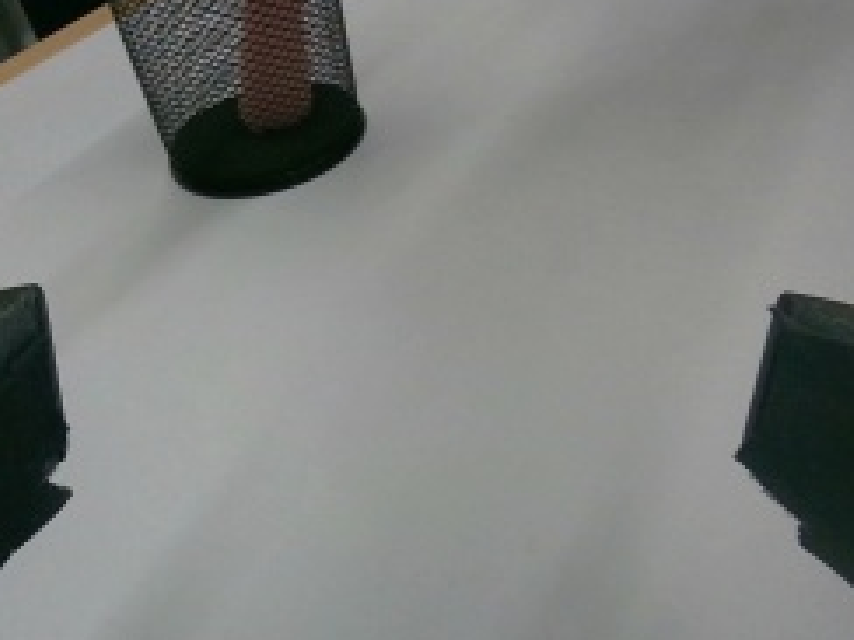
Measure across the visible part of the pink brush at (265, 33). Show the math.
True size ≈ 2.2 cm
Edge pixels: (243, 33), (302, 33)
Size in the image = 302 - 243 = 59 px
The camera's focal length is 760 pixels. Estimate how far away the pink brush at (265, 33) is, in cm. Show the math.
Depth = focal length · true size / size in the image = 760 · 2.2 / 59 = 28.3 cm
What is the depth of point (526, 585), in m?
0.15
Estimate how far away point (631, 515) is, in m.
0.16
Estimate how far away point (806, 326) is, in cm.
8.3
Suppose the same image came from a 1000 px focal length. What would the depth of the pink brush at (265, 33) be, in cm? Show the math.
Depth = focal length · true size / size in the image = 1000 · 2.2 / 59 = 37.3 cm
